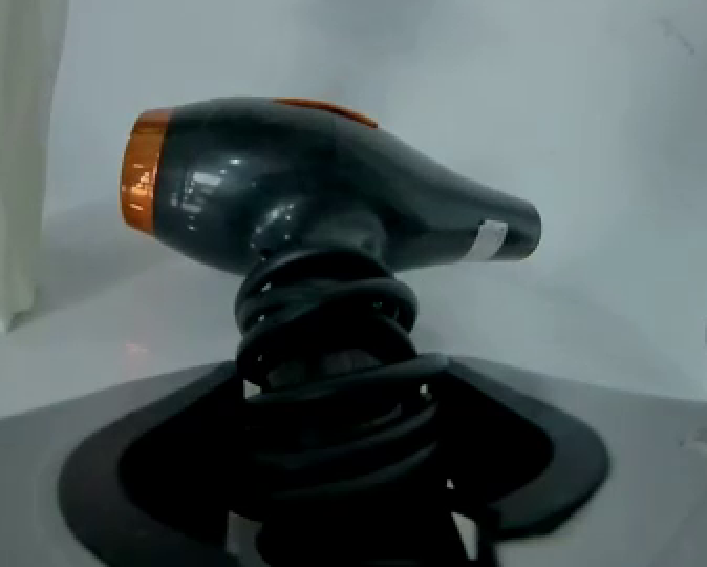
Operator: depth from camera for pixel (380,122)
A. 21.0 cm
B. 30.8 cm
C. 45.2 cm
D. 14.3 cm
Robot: B.
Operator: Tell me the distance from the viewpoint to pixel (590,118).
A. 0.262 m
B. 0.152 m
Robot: A.
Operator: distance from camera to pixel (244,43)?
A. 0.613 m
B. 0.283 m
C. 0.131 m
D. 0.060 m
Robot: B.
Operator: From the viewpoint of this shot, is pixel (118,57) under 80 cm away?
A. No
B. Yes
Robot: B.
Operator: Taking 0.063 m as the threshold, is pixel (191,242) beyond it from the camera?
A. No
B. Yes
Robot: B.
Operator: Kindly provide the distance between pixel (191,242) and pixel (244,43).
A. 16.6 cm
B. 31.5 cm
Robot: B.
